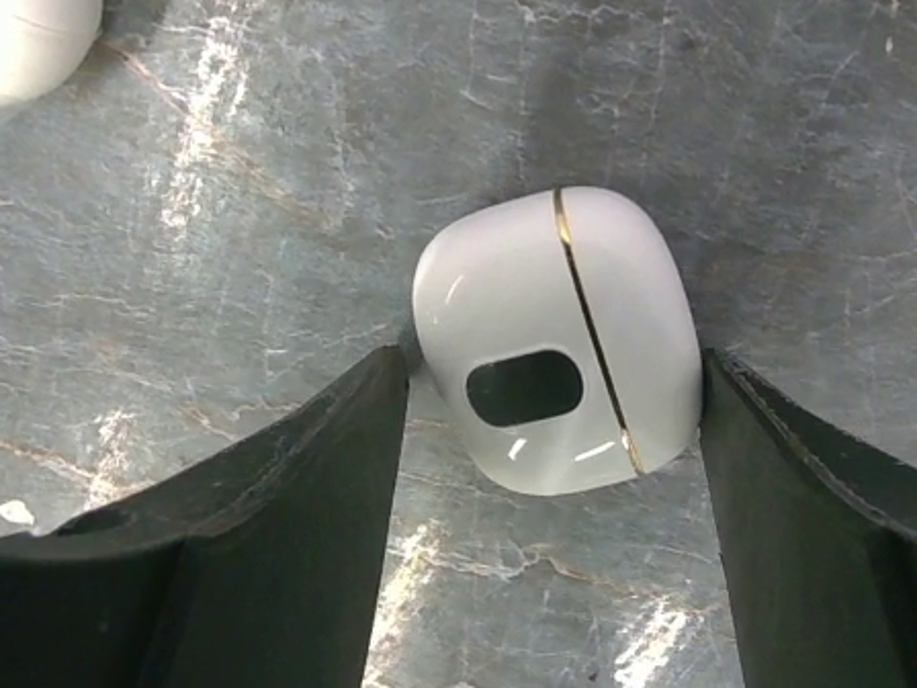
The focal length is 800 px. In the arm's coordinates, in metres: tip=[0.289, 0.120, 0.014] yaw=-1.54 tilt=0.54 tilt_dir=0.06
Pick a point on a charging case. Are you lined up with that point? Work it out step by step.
Charging case: at (553, 318)
Where the gripper would land: (551, 369)
Error right in the picture ≈ 0.001 m
Error up in the picture ≈ 0.017 m
Picture right, in the arm's axes = (cos(yaw), sin(yaw)) = (cos(-1.54), sin(-1.54)) = (0.031, -1.000)
Picture up, in the arm's axes = (-sin(yaw), cos(yaw)) = (1.000, 0.031)
Move = error right · picture right + error up · picture up = 0.001 · (0.031, -1.000) + 0.017 · (1.000, 0.031) = (0.017, 0.000) m
New position = tip + move = (0.289, 0.120) + (0.017, 0.000) = (0.306, 0.120) m
Distance to move = √(0.017² + 0.000²) = 0.017 m
Lined up (within 0.02 m)? 0.017 < 0.02, so yes
